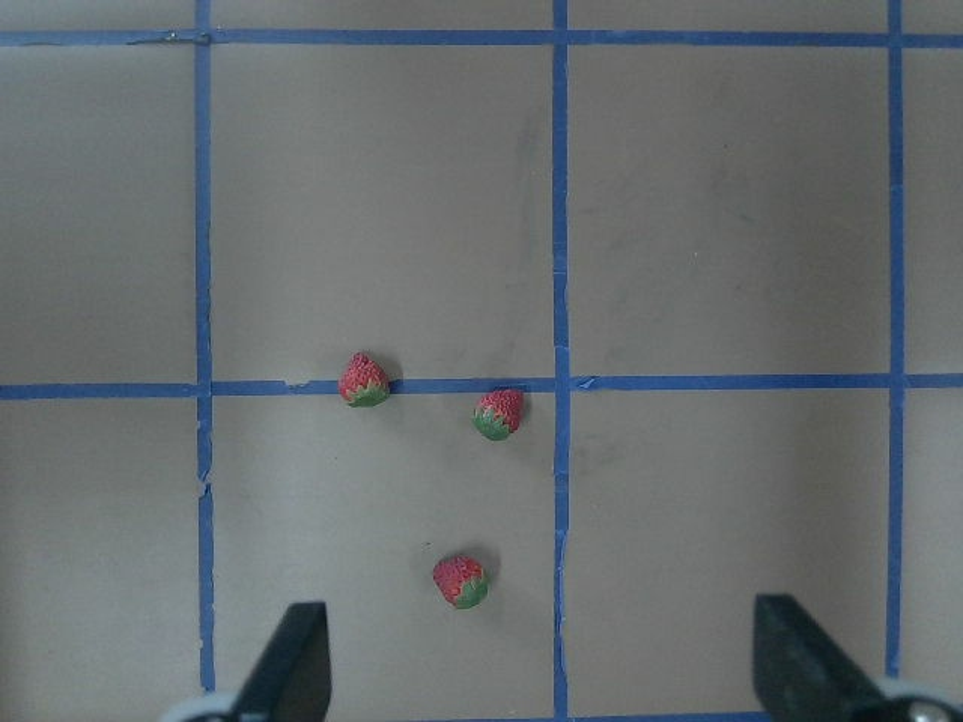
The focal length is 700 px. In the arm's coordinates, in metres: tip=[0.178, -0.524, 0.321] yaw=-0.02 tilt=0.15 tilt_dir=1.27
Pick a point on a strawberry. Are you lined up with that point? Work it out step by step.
Strawberry: pixel (459, 578)
Where the gripper would land: (487, 467)
Offset right in the image ≈ -0.021 m
Offset up in the image ≈ -0.069 m
Image right, in the arm's axes = (cos(yaw), sin(yaw)) = (cos(-0.02), sin(-0.02)) = (1.000, -0.020)
Image up, in the arm's axes = (-sin(yaw), cos(yaw)) = (0.020, 1.000)
Move = offset right · image right + offset up · image up = -0.021 · (1.000, -0.020) + (-0.069) · (0.020, 1.000) = (-0.022, -0.069) m
Goal = tip + move = (0.178, -0.524) + (-0.022, -0.069) = (0.156, -0.593) m
Length of the move = √((-0.022)² + (-0.069)²) = 0.072 m
Lined up (within 0.02 m)? 0.072 ≥ 0.02, so no
